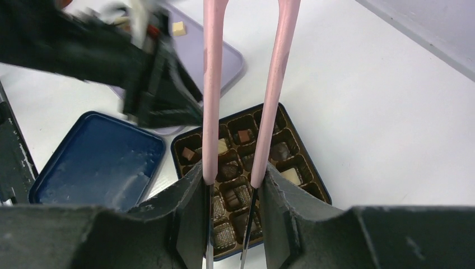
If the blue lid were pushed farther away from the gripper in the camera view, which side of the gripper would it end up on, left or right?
left
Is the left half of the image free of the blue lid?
no
